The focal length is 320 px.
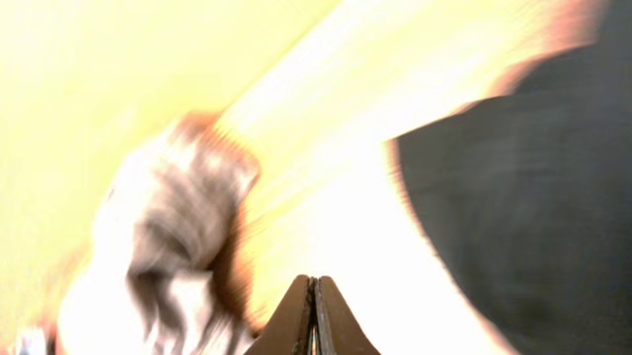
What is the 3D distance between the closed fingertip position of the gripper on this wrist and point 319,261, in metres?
0.224

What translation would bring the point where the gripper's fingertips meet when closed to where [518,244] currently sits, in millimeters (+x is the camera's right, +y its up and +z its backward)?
(149, -14, -135)

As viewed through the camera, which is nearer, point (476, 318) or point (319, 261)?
point (476, 318)

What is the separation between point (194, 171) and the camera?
354 millimetres

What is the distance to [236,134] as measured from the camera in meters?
0.408

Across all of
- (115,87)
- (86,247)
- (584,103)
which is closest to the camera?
(584,103)

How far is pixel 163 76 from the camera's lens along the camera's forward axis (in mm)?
357

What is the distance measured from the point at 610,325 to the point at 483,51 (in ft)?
0.706

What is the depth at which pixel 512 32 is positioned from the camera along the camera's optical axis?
261 millimetres

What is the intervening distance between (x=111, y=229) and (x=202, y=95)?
0.617 ft

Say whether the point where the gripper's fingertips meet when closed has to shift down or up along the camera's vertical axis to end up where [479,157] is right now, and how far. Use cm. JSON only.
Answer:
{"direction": "up", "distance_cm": 5.0}

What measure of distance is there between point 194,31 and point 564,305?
39.6cm

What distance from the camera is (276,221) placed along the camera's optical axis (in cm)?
35.0

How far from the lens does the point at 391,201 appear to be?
28.7cm

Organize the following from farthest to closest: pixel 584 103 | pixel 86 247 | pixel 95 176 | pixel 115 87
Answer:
pixel 86 247, pixel 95 176, pixel 115 87, pixel 584 103

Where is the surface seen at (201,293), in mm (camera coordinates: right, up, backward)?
(-111, -118, -319)

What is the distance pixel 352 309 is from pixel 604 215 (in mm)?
198

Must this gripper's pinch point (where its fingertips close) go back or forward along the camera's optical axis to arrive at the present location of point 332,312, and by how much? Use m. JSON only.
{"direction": "back", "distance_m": 0.027}

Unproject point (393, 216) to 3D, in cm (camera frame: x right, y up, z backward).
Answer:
(7.1, -3.6, -28.3)

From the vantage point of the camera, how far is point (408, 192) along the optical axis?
0.919 feet

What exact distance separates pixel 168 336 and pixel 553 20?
16.48 inches

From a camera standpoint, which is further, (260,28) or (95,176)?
(95,176)

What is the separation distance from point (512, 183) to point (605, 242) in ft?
0.210

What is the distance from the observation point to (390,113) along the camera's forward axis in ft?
0.997

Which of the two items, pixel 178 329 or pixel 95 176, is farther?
pixel 95 176

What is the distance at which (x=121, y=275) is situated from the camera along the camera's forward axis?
0.291 m

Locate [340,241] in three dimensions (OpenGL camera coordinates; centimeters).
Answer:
(2.6, -6.2, -30.6)
